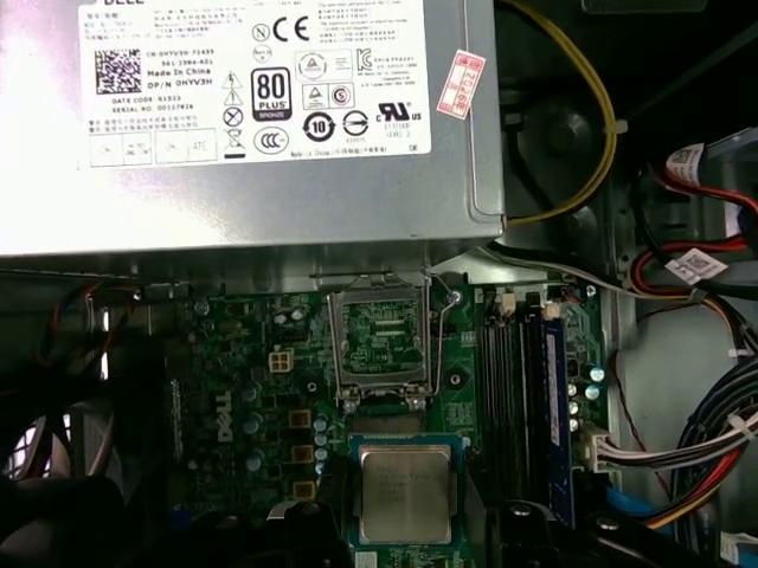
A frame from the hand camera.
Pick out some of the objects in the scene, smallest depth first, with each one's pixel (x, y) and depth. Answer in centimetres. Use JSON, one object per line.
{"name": "silver power supply unit", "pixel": [282, 139], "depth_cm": 10.4}
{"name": "green computer motherboard", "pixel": [264, 388], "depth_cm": 24.4}

